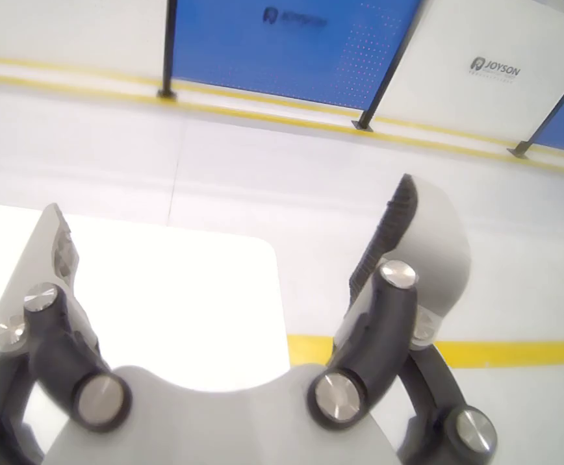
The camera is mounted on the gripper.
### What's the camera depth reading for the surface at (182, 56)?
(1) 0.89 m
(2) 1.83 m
2

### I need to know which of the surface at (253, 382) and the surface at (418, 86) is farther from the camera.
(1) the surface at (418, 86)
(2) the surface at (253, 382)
1

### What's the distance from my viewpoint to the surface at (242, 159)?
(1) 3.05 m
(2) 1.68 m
2

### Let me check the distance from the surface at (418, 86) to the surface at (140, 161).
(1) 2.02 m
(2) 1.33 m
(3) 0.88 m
1

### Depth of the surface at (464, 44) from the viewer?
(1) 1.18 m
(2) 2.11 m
2

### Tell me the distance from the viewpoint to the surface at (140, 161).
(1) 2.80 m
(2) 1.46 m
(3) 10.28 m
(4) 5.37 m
2

